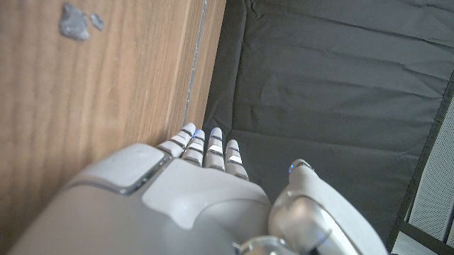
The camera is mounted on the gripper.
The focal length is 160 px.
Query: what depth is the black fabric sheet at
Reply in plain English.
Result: It's about 53.1 cm away.
